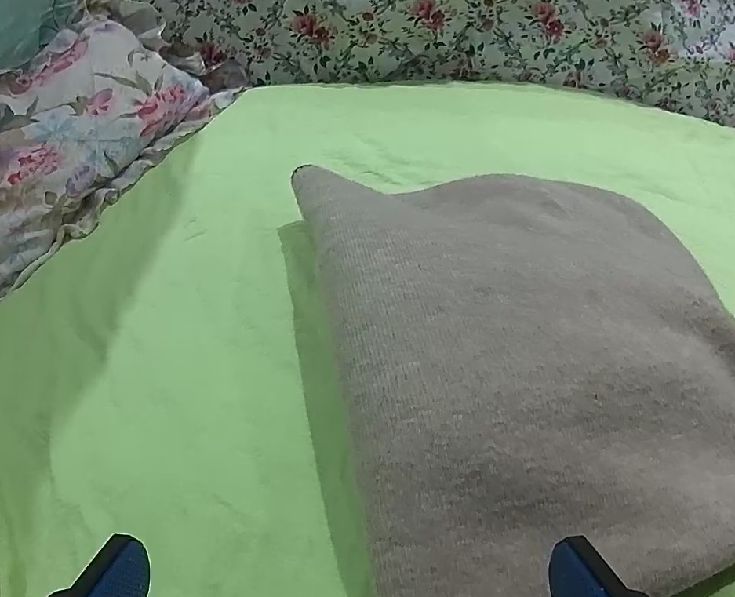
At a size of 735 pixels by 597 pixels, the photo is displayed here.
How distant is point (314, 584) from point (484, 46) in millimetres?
594

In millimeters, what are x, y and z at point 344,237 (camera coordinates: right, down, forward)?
(-12, -33, 259)

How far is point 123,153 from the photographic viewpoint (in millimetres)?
465

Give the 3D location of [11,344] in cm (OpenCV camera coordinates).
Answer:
(-28.3, 2.2, 31.3)

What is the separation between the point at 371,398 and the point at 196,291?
0.198 metres

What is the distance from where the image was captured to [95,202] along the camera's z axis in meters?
0.445

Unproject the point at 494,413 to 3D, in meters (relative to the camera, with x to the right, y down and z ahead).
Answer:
(0.049, 0.043, 0.180)

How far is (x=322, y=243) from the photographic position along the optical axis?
0.267 meters

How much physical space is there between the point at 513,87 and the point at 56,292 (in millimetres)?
542

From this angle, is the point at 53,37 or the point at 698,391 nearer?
the point at 698,391

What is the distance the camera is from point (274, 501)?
0.209 metres

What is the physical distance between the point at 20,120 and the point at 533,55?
1.906ft

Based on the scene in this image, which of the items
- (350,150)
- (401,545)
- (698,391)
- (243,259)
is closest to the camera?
(401,545)

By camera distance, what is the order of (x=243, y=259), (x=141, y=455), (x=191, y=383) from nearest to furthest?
(x=141, y=455) < (x=191, y=383) < (x=243, y=259)

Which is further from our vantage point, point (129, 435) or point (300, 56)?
point (300, 56)

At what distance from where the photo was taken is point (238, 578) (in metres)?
0.180

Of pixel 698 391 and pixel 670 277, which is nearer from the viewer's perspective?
pixel 698 391

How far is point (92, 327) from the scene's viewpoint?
32.1cm

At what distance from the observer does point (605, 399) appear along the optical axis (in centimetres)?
18.5

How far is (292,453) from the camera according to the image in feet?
0.757

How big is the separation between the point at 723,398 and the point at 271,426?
0.234m

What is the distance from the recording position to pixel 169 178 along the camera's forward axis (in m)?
0.463

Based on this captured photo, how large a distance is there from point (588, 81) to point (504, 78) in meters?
0.113
